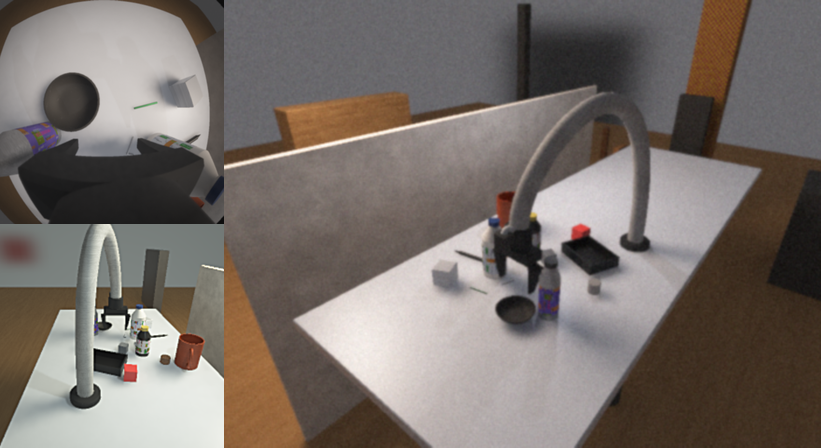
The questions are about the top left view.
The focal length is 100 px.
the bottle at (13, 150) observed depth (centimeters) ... 5.0
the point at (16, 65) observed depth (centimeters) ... 14.0
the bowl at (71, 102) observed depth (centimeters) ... 15.8
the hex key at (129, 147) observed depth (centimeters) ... 17.3
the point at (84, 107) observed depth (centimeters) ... 16.1
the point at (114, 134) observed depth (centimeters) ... 17.2
